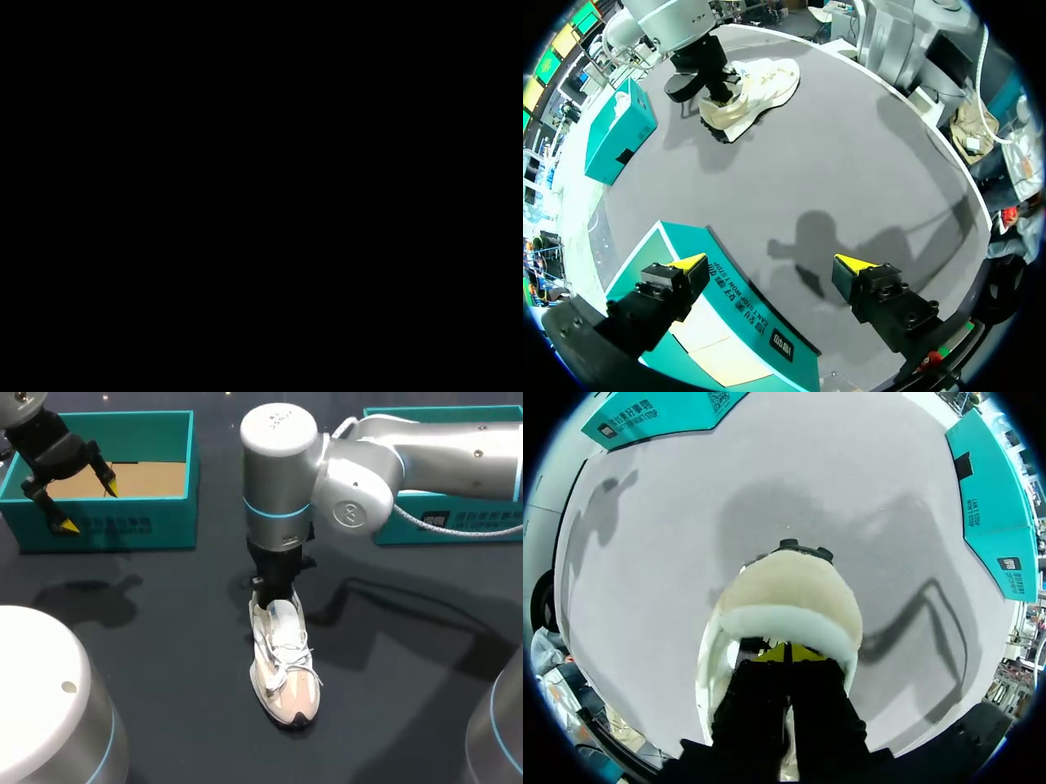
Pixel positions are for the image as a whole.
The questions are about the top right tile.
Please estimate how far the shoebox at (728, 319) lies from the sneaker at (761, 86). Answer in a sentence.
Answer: The real-world distance between the shoebox at (728, 319) and the sneaker at (761, 86) is approximately 414 millimeters.
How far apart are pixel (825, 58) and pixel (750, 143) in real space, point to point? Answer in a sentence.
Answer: The vector from pixel (825, 58) to pixel (750, 143) has a length of 409 millimeters.
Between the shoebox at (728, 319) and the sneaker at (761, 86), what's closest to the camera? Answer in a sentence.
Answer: Out of the shoebox at (728, 319) and the sneaker at (761, 86), closest to the camera is the shoebox.
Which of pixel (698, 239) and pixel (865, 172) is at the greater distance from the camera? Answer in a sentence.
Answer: Comparing pixel (865, 172) and pixel (698, 239), the more distant object is pixel (865, 172).
